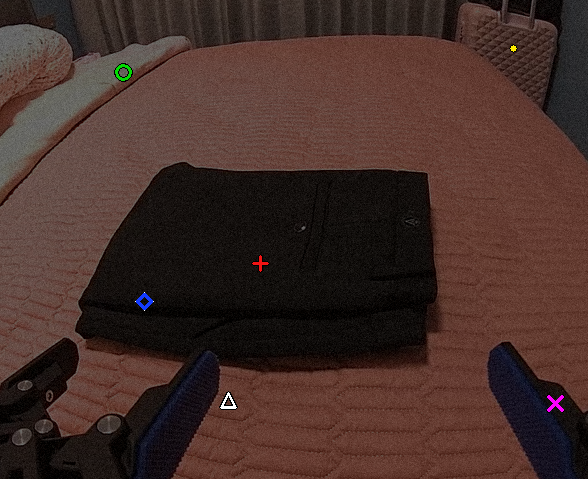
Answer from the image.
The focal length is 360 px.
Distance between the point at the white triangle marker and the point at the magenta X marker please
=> It's about 0.230 m.
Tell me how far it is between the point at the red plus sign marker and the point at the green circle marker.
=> Best guess: 0.978 m.
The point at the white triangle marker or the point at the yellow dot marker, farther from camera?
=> The point at the yellow dot marker is more distant.
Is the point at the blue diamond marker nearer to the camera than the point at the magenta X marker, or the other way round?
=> That's the point at the magenta X marker.
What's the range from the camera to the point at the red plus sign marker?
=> 0.310 m, roughly.
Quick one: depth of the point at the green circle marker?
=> It's roughly 0.941 m from the lens.
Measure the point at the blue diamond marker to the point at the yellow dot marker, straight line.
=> ~1.507 m
